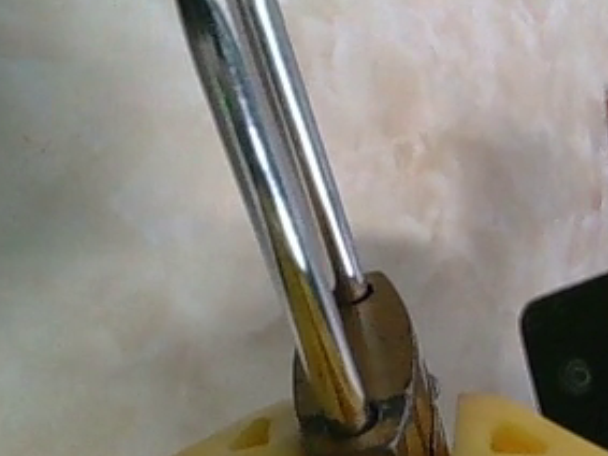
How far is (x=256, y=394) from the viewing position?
160mm

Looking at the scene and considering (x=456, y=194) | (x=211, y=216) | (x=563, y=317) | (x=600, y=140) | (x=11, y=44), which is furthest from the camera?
(x=600, y=140)

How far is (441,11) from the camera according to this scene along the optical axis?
227mm

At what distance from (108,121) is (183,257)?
0.027 meters

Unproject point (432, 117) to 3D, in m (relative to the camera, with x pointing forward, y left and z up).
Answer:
(0.219, -0.034, 0.029)

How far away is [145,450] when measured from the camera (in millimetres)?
139

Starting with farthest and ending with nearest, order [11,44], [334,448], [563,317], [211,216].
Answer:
[563,317] → [211,216] → [11,44] → [334,448]

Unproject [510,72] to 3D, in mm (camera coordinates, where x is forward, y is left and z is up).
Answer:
(263, -66, 50)

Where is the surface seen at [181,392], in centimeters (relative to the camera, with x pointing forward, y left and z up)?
(14.6, 2.0, -2.7)

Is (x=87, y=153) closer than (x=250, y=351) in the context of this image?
Yes

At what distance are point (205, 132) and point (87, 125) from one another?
25 mm

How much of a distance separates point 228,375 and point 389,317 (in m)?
0.076

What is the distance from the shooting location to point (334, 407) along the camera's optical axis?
0.075m

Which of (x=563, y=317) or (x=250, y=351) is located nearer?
(x=250, y=351)

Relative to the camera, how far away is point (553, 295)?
0.659ft

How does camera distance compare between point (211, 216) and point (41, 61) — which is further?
point (211, 216)

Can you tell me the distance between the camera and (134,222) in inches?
5.47

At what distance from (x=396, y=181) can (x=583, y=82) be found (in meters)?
0.150

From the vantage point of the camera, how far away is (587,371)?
194 millimetres

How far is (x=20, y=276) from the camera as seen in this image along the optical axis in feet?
0.403

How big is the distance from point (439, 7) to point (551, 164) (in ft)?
0.278

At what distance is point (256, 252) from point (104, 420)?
43 millimetres

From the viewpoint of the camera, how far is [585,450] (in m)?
0.079
